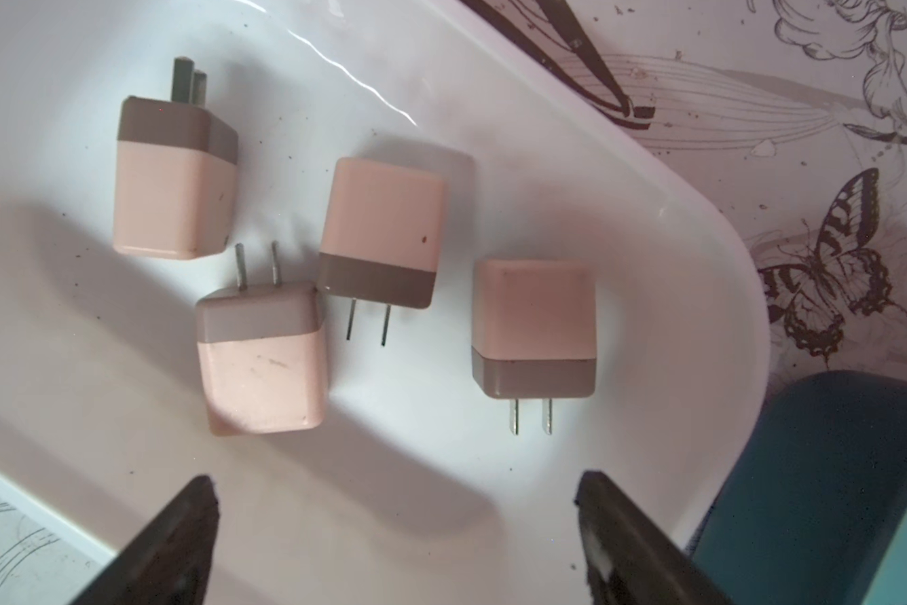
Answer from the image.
Measured left/right from the fingertips, the dark teal bin @ (x=815, y=477) sits 14.1cm to the right.
In the gripper's forward direction, the gap from the tips to the dark teal bin @ (x=815, y=477) measures 4.4cm.
